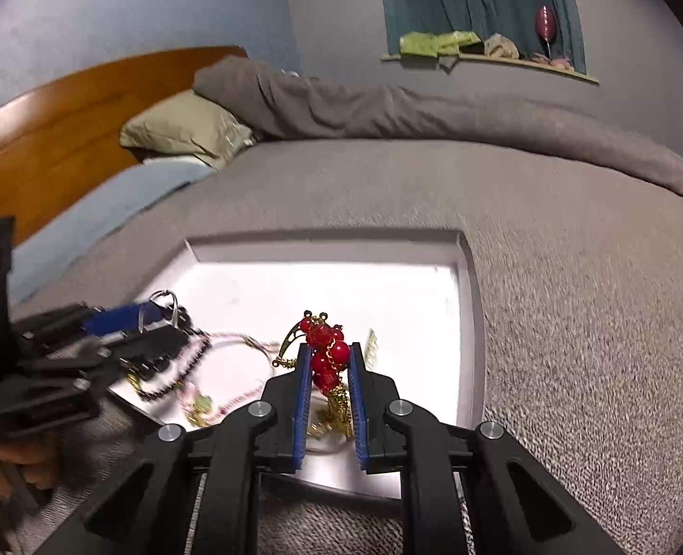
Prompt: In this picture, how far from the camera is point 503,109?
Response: From where the picture was taken, point 503,109 is about 563 mm away.

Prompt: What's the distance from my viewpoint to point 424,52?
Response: Along the camera's viewing axis, point 424,52 is 1483 mm out.

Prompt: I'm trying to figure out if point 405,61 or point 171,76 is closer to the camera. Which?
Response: Of point 405,61 and point 171,76, the shallower in depth is point 171,76.

